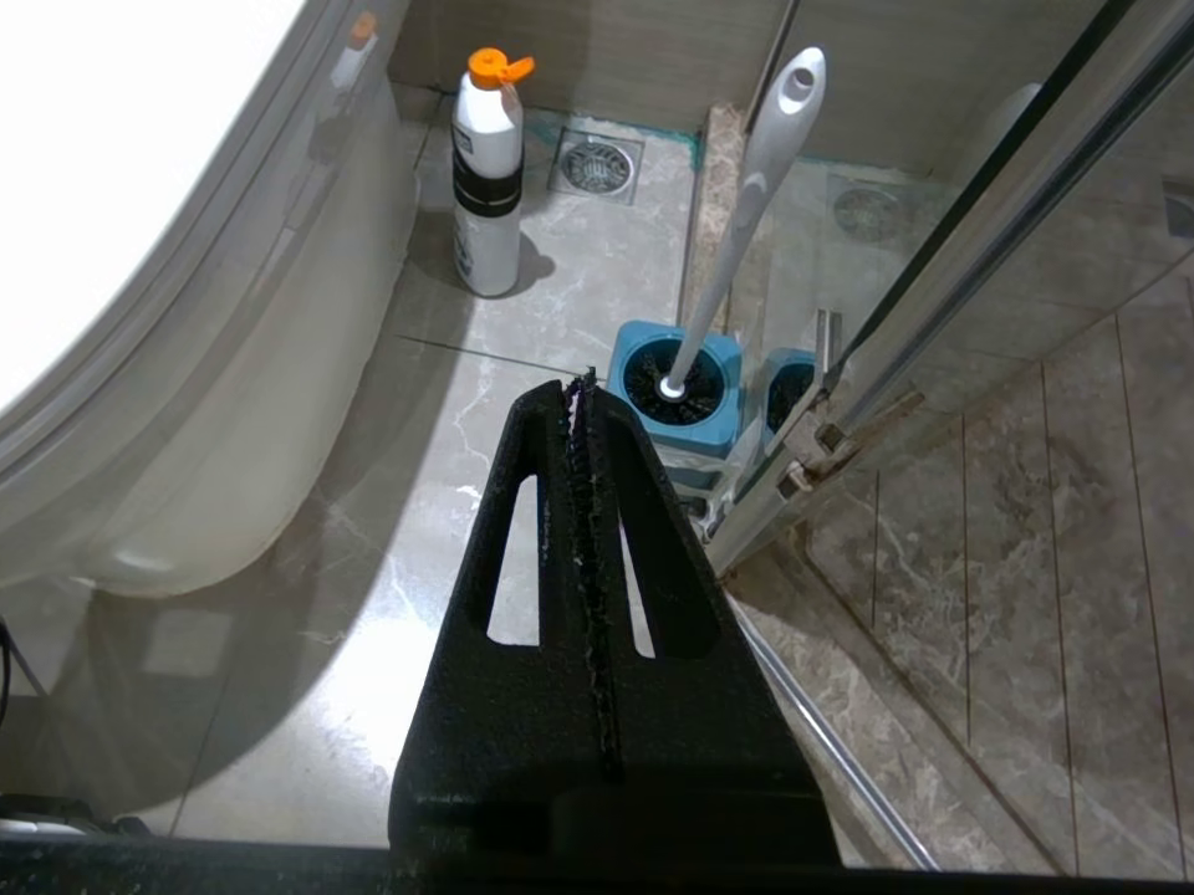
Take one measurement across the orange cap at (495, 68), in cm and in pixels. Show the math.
Actual span ≈ 5.0 cm
Endpoints: (469, 68), (534, 68)
Span in pixels = 534 - 469 = 65 px
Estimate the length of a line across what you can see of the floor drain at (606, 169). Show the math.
Actual span ≈ 7.7 cm
Endpoints: (562, 160), (631, 175)
Span in pixels = √((631 - 562)² + (175 - 160)²) = 71 px
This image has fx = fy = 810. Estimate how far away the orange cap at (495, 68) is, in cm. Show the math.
Depth = focal length × actual span / span in pixels = 810 × 5.0 / 65 = 62.3 cm
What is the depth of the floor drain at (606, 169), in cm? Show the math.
Depth = focal length × actual span / span in pixels = 810 × 7.7 / 71 = 87.8 cm
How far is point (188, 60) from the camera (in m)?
0.39
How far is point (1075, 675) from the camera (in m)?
0.61
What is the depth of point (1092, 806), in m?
0.57
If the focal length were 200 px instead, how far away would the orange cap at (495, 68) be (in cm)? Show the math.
Depth = focal length × actual span / span in pixels = 200 × 5.0 / 65 = 15.4 cm
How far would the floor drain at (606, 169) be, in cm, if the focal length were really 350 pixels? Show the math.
Depth = focal length × actual span / span in pixels = 350 × 7.7 / 71 = 38.0 cm
